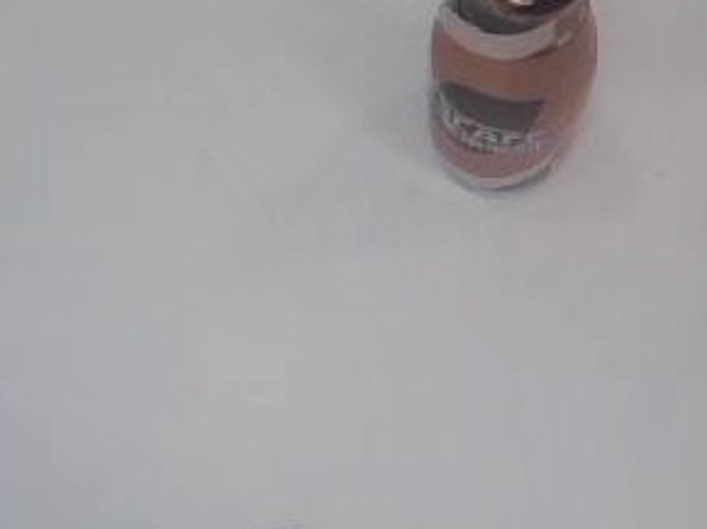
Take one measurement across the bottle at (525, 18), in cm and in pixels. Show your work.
Real size ≈ 4.9 cm
Edges: (438, 15), (594, 21)
Apparent size = √((594 - 438)² + (21 - 15)²) = 156 px
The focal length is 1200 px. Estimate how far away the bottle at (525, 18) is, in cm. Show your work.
Depth = focal length · real size / apparent size = 1200 · 4.9 / 156 = 37.7 cm
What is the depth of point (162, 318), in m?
0.451
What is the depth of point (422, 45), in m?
0.484
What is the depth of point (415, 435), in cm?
44.8
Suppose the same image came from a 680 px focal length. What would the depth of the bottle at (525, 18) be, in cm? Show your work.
Depth = focal length · real size / apparent size = 680 · 4.9 / 156 = 21.4 cm
